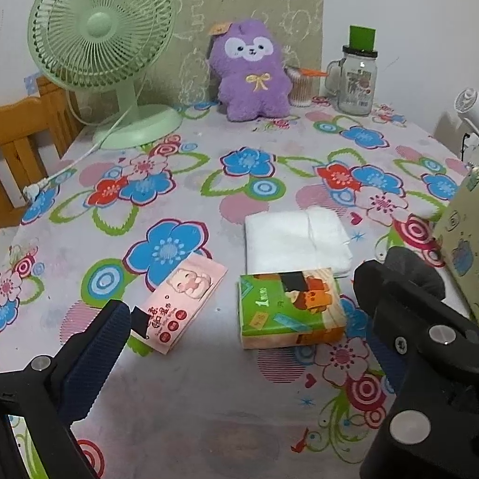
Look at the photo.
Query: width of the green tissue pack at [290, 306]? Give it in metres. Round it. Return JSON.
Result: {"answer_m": 0.07}
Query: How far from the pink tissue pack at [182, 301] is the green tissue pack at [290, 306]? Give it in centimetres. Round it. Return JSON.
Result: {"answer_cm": 8}
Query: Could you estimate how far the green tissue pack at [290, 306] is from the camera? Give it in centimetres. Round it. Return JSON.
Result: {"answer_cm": 19}
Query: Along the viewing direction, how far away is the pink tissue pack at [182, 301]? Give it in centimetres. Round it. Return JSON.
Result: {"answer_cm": 21}
